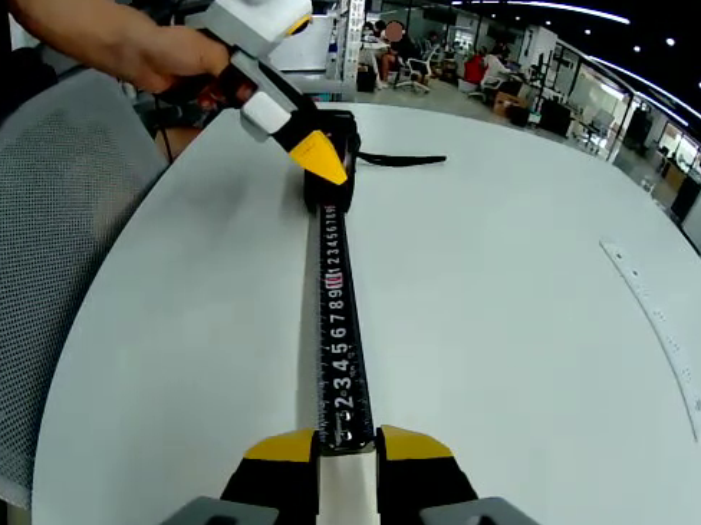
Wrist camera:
Query: Find the distance between point column 496, row 171 and the camera. Give it in cm. Number only.
Result: 40.7
Query: Distance from point column 388, row 121 to point column 510, row 257? Give it in cm. Number only.
Result: 36.5
Query: How much farther from the viewer is point column 305, row 154 than point column 365, row 489? Give it in cm. Number only.
Result: 11.1
Query: If I'm looking through this camera, how far away is point column 510, row 257? Give it in cm. Number only.
Result: 26.4
Query: How far away from the viewer does point column 388, row 121 sit? Give it in cm. Number only.
Result: 51.2
Query: Give me the direct distance from point column 456, row 72 to point column 365, row 489. Give it in cm. Number only.
Result: 607.0
